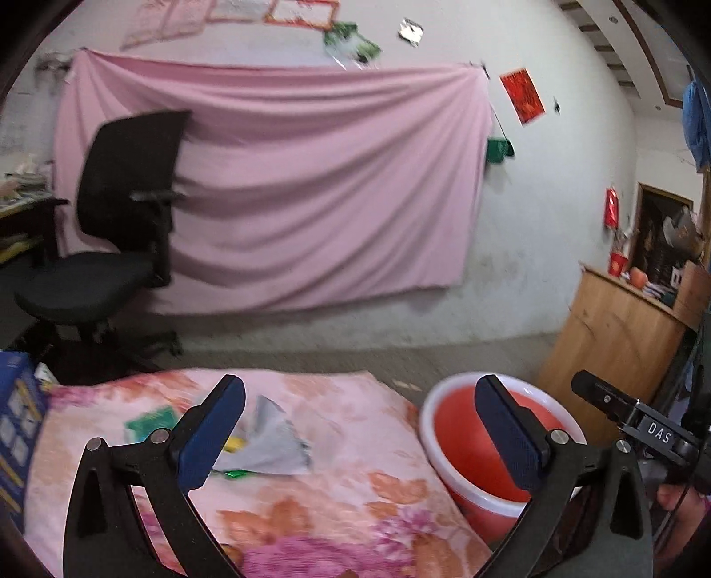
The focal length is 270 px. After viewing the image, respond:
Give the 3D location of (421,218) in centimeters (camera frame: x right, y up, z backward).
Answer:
(26.7, 34.0, -107.4)

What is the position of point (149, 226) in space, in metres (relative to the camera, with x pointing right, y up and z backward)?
(-0.648, 0.231, -0.651)

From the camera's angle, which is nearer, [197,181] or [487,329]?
[197,181]

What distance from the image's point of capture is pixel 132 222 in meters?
0.628

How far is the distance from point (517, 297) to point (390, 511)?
176.2 cm

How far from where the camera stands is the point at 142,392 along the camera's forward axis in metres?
0.241

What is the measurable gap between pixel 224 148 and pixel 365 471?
3.242 ft

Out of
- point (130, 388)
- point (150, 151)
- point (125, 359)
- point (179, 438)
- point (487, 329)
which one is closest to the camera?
point (179, 438)

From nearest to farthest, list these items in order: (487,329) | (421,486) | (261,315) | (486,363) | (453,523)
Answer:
1. (453,523)
2. (421,486)
3. (261,315)
4. (486,363)
5. (487,329)

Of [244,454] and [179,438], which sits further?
[244,454]

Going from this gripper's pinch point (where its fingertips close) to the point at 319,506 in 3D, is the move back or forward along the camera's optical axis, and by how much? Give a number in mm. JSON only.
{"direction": "forward", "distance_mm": 51}

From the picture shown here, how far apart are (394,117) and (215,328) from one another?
44.66 inches

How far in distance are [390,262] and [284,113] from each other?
2.343 ft

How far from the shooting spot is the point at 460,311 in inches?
57.27

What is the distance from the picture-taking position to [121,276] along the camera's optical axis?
47.3 cm

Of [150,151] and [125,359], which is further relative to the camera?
[125,359]

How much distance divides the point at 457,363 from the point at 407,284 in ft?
1.772

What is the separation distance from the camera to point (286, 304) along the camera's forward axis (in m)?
1.046

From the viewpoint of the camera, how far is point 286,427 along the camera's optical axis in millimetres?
208

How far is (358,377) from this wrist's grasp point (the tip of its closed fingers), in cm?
26.2

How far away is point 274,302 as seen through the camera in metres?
1.019

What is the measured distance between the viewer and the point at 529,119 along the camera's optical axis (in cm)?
109.7

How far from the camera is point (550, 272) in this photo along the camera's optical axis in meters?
1.643

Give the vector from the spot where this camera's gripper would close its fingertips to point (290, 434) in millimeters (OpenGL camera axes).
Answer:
(-55, -77, -74)

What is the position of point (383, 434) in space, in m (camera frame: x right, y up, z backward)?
(0.030, -0.150, -0.281)

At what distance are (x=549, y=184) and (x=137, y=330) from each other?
2.419m

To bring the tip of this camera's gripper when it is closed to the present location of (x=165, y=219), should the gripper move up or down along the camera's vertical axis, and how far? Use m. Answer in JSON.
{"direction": "up", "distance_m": 0.239}
